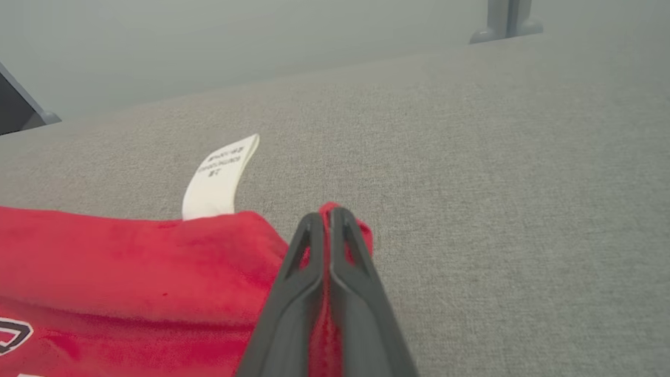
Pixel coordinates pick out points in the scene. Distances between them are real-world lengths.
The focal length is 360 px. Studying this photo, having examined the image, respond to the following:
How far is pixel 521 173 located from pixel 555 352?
0.102 meters

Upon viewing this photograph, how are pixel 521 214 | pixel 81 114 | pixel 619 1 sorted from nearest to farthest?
pixel 521 214, pixel 619 1, pixel 81 114

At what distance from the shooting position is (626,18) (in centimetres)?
58.1

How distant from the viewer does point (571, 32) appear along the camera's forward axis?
32.7cm

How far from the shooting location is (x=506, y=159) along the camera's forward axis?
22.6cm

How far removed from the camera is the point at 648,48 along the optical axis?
0.941 feet

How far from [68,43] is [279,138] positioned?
2.238ft

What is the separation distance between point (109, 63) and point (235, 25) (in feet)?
0.960

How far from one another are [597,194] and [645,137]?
61mm

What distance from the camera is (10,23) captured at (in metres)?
0.674

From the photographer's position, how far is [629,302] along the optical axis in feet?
0.516

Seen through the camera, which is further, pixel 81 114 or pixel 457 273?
pixel 81 114

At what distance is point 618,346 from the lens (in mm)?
147

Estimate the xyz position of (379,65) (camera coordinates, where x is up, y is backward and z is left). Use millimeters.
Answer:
(120, -359, -43)

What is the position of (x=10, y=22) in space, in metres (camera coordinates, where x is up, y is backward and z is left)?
(0.326, -0.674, 0.636)

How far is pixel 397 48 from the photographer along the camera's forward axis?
648mm

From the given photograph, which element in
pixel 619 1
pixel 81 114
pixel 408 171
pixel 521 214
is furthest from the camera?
pixel 81 114

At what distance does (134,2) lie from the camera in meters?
0.629

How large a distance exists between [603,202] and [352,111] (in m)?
0.179

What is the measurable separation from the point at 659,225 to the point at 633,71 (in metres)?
0.149

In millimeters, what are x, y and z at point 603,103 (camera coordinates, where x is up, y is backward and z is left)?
(57, -247, -179)

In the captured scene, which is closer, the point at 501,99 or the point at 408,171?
the point at 408,171

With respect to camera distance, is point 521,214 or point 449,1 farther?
point 449,1
